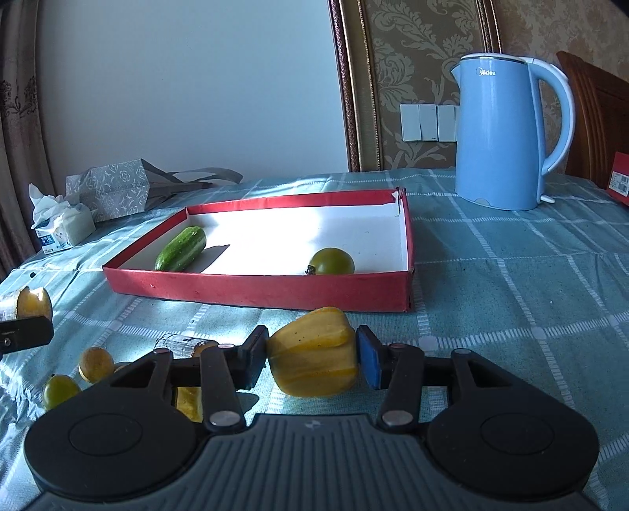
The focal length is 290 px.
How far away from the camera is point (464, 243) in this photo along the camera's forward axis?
28.6 centimetres

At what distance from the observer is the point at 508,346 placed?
0.518 feet

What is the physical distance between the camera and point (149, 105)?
0.716 meters

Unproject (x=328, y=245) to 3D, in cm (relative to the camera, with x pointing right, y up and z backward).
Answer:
(1.7, 1.7, -31.2)

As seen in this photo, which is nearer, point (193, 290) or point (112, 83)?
point (193, 290)

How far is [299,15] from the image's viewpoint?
1.763ft

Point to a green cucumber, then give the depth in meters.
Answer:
(182, 249), 0.294 meters

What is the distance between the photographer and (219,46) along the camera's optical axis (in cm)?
60.8

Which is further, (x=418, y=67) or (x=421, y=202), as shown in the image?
(x=418, y=67)

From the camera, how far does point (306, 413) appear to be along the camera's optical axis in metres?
0.147

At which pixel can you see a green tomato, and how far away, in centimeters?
(332, 261), 22.5 centimeters

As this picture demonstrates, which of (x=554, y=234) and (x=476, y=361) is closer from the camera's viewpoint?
(x=476, y=361)

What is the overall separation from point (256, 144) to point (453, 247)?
606 millimetres

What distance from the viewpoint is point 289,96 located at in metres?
0.648

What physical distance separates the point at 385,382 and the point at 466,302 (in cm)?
14.8

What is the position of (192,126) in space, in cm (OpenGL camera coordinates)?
(-33.9, 38.5, -72.8)

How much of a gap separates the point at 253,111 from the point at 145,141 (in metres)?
0.388

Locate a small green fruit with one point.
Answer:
(60, 389)

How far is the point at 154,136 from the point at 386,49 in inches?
27.70

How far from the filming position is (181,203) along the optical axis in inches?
22.89

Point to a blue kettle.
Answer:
(507, 134)
